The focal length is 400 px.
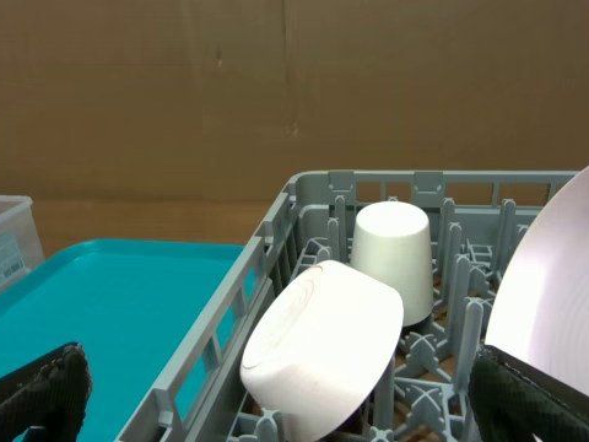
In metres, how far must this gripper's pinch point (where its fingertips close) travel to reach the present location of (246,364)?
0.156

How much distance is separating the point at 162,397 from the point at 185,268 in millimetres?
301

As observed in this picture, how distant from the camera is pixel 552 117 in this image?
0.514 m

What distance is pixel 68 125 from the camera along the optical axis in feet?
2.240

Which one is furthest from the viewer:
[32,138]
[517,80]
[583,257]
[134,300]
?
[32,138]

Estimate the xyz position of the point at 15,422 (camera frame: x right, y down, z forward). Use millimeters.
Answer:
(-49, 36, 67)

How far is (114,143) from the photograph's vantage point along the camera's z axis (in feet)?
2.218

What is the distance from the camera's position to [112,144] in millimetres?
679

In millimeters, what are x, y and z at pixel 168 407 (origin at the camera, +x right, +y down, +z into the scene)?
(-64, 94, 199)

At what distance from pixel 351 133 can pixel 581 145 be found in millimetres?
293

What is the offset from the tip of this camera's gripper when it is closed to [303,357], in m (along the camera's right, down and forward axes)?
(0.009, 0.039, 0.118)

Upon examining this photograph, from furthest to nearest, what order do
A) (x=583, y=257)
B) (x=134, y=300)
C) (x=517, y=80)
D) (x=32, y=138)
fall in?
(x=32, y=138) → (x=517, y=80) → (x=134, y=300) → (x=583, y=257)

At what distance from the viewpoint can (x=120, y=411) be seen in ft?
0.988

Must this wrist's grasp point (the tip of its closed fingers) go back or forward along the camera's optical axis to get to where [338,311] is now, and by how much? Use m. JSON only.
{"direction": "forward", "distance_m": 0.133}

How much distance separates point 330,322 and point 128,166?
23.01 inches

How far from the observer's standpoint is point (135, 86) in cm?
61.8

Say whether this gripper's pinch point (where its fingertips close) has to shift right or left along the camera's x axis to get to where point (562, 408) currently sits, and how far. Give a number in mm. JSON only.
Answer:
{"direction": "right", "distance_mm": 48}

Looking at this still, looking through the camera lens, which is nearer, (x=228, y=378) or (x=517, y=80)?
(x=228, y=378)

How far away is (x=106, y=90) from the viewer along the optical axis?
63.2 centimetres

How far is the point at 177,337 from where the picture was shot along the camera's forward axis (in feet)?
1.233

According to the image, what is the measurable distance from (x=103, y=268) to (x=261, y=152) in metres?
0.283

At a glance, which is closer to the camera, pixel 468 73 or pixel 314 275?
pixel 314 275

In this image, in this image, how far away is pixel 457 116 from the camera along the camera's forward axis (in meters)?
0.538

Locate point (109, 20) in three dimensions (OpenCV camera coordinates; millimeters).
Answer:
(-276, -300, 578)

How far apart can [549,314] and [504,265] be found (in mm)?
161

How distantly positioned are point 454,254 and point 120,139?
1.853 ft
